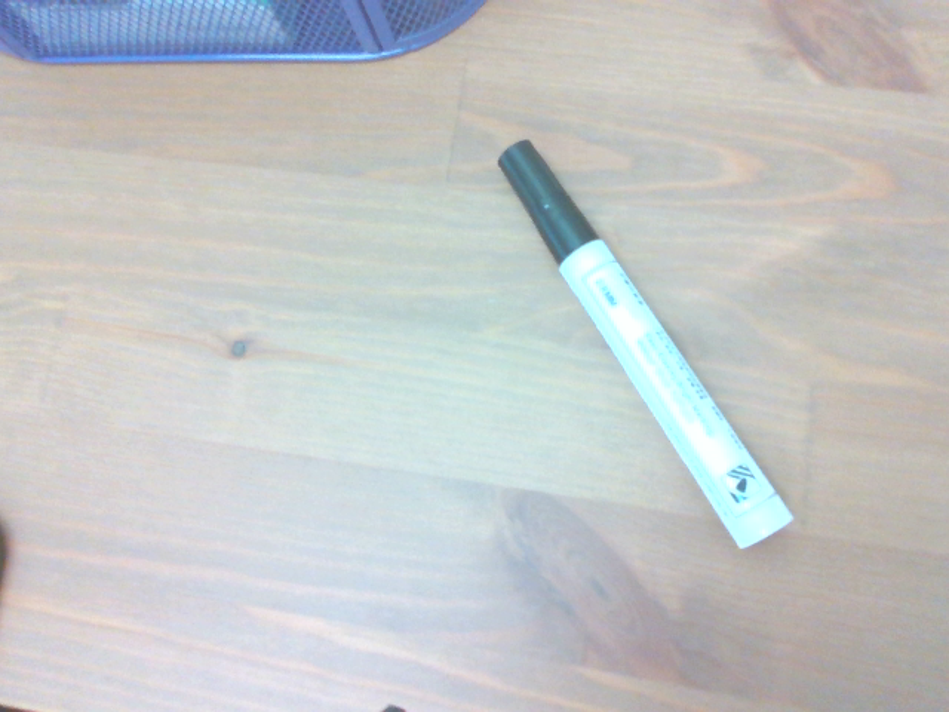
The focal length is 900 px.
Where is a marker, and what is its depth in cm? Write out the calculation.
Pixel: (749, 508)
Opposite edges: (510, 148), (768, 535)
Size in the image = √((768 - 510)² + (535 - 148)²) = 465 px
Physical size ≈ 13.6 cm
Depth = focal length · physical size / size in the image = 900 · 13.6 / 465 = 26.3 cm
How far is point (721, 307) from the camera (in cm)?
27.4
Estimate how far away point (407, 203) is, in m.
0.294
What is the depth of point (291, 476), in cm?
27.9
